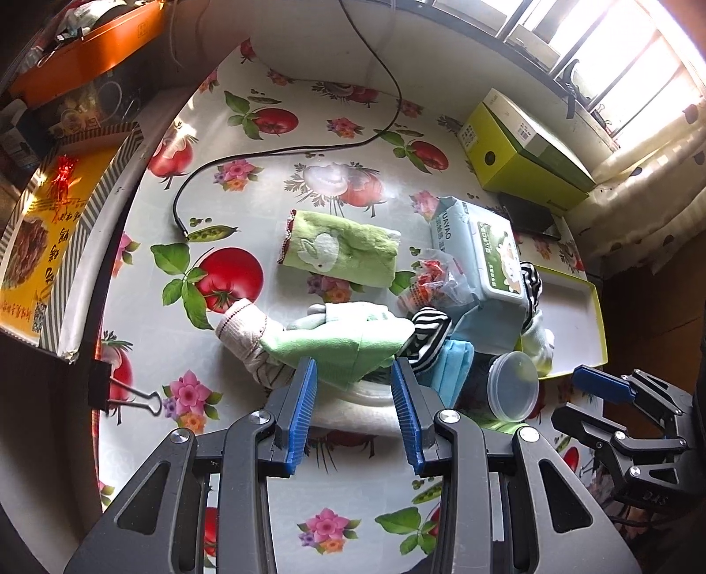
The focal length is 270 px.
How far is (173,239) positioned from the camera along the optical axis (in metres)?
0.236

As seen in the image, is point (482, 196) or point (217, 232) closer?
point (217, 232)

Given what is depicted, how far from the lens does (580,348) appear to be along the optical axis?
1.122ft

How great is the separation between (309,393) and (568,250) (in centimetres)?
59.1

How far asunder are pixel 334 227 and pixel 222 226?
0.121m

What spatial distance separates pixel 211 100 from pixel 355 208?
0.263 m

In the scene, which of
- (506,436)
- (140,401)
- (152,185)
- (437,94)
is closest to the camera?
(506,436)

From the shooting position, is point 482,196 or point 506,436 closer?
point 506,436

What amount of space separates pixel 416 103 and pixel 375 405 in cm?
52.4

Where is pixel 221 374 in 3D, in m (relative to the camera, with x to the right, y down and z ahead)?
(-0.114, 0.069, 0.214)

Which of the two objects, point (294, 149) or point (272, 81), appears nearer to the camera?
point (294, 149)

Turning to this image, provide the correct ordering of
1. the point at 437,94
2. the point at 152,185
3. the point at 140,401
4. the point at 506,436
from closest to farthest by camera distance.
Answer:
the point at 506,436, the point at 140,401, the point at 152,185, the point at 437,94

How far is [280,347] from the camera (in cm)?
18.2

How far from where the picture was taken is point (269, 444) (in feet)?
0.234

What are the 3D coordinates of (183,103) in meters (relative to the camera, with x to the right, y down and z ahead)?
(-0.292, -0.336, 0.313)

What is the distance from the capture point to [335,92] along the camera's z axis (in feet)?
1.267

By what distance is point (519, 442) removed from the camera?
0.061 m

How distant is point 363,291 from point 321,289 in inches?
1.68

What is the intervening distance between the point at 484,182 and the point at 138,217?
49.4 cm

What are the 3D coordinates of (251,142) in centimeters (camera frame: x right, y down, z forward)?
(-13.2, -20.4, 30.2)

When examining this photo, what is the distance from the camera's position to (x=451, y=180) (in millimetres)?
376

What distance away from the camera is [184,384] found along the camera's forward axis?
0.201 meters

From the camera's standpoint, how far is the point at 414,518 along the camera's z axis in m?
0.206
